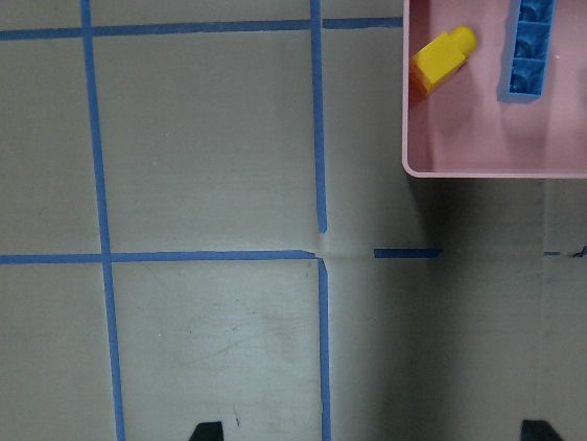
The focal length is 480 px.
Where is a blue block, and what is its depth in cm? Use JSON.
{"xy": [530, 18], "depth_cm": 46.6}
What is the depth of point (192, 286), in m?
0.537
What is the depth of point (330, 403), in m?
0.549
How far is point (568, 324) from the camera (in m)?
0.527
